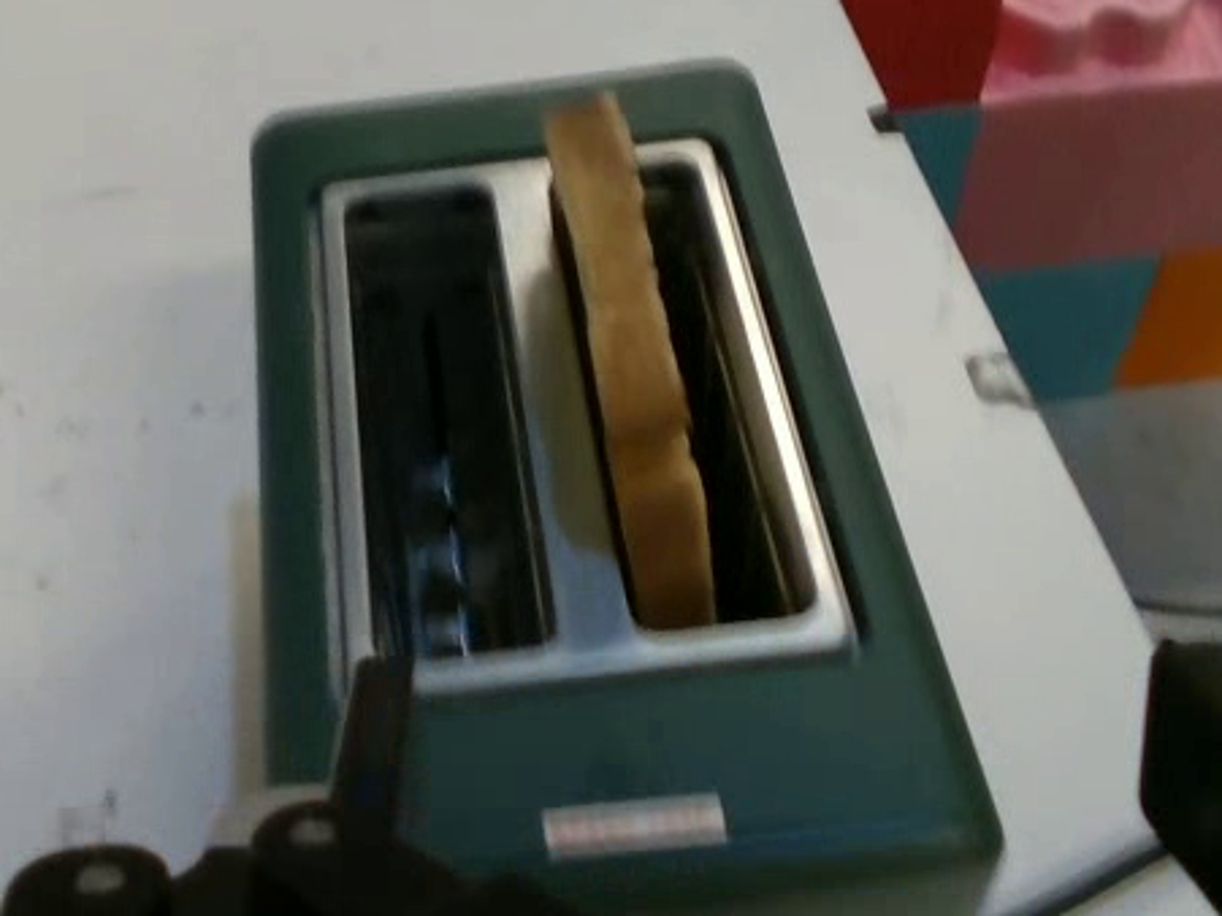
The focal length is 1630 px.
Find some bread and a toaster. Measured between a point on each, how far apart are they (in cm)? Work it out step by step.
Bread: pixel (632, 378), depth ≈ 28.8 cm
Toaster: pixel (909, 771), depth ≈ 28.4 cm
Offset in the image plane ≈ 8.3 cm
Depth offset = 28.8 − 28.4 = 0.4 cm
Total distance = √(offset in the image plane² + depth offset²) = √(8.3² + 0.4²) = 8.3 cm
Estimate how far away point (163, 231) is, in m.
0.616
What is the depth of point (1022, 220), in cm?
108.6
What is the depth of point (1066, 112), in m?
1.013
